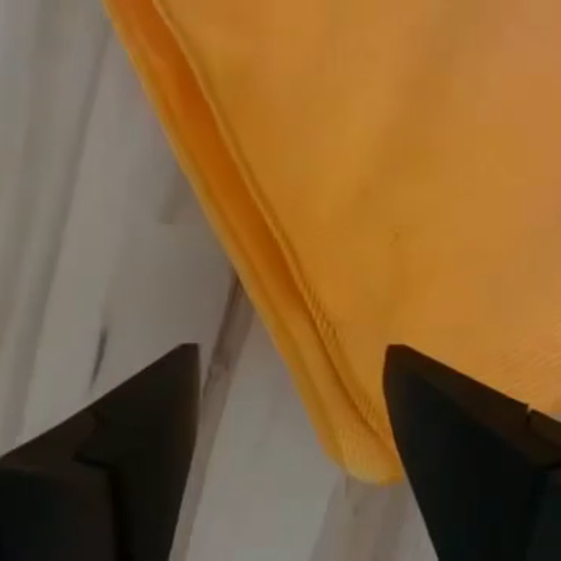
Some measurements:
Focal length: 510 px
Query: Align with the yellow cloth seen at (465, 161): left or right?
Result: From the hand's current position, the yellow cloth is to the right.
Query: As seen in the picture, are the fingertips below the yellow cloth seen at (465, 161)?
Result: Yes.
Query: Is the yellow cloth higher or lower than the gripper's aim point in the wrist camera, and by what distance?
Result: In the wrist view, the vertical jog that puts the tool tip in line with the yellow cloth is 3.8 cm up.
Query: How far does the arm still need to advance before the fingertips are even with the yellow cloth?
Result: The forward offset of the yellow cloth from the gripper's fingertips along the gripper's pointing direction is 6.1 cm.
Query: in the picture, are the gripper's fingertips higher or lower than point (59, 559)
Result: The gripper's fingertips are higher in the picture.
